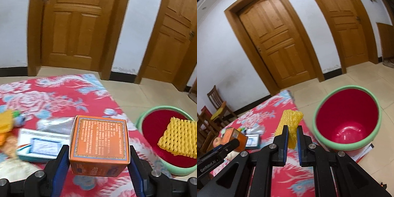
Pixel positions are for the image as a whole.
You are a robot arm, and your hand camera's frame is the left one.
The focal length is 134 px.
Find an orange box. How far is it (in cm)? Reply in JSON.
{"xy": [100, 144], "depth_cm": 10.4}
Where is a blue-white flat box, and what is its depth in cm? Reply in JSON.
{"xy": [42, 146], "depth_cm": 18.8}
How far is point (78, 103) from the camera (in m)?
0.33
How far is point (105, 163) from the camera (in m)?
0.10
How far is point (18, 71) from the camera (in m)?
1.32
